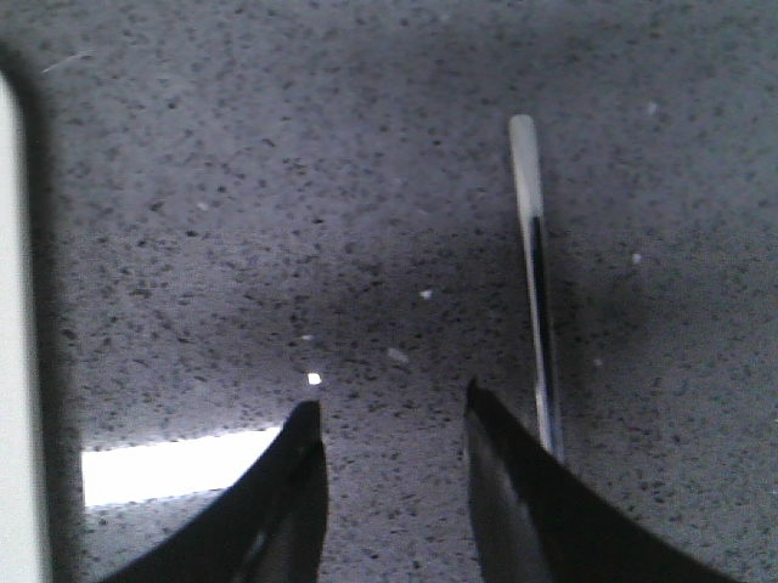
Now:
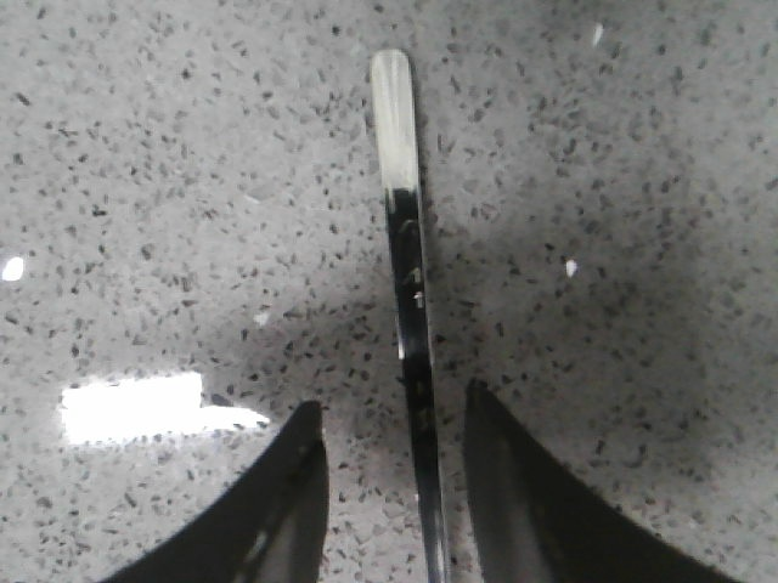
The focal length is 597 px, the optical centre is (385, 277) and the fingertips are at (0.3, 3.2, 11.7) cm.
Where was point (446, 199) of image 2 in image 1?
[554, 212]
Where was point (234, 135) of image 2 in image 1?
[414, 168]
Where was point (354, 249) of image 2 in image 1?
[491, 245]
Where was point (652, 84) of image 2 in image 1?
[686, 140]
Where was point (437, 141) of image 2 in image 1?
[548, 174]
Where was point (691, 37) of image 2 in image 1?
[709, 111]
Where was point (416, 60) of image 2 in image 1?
[536, 121]
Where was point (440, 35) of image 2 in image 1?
[552, 106]
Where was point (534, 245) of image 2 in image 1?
[612, 243]
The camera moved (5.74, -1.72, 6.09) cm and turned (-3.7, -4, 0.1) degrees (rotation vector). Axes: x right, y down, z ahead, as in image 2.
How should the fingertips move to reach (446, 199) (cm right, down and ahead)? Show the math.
Match in image 1: (554, 212)
Lens distortion: small
Corrected for the turn = (554, 212) rotated by (3.7, 4, -0.1) degrees = (602, 170)
Shift in x = 602 - 446 = 156 px
Pixels from centre = 602 - 385 = 217 px
Depth = (focal length * move right - pixels from centre * move ahead) / shift = (597 * 5.74 - 217 * 6.09) / 156 = (3426.78 - 1321.53) / 156 = 2105.25 / 156 = 13.5 cm
Right of the camera = (x - centre x) * depth / focal length = (446 - 385) * 13.5 / 597 = 1.4 cm
Down from the camera = (y - centre y) * depth / focal length = (199 - 277) * 13.5 / 597 = -1.8 cm
Offset = (right, down, depth) - fingertips = (1.4, -1.8, 13.5) - (0.3, 3.2, 11.7) = (1.1, -5.0, 1.8) cm
Between the fingers? no
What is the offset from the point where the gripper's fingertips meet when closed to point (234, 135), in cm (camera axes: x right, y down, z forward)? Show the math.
Match in image 1: (414, 168)
Lens distortion: small
Corrected for the turn = (414, 168) rotated by (3.7, 4, -0.1) degrees = (456, 127)
Shift in x = 456 - 234 = 222 px
Pixels from centre = 456 - 385 = 71 px
Depth = (focal length * move right - pixels from centre * move ahead) / shift = (597 * 5.74 - 71 * 6.09) / 222 = (3426.78 - 432.39) / 222 = 2994.39 / 222 = 13.5 cm
Right of the camera = (x - centre x) * depth / focal length = (234 - 385) * 13.5 / 597 = -3.4 cm
Down from the camera = (y - centre y) * depth / focal length = (135 - 277) * 13.5 / 597 = -3.2 cm
Offset = (right, down, depth) - fingertips = (-3.4, -3.2, 13.5) - (0.3, 3.2, 11.7) = (-3.7, -6.4, 1.8) cm
Between the fingers? no
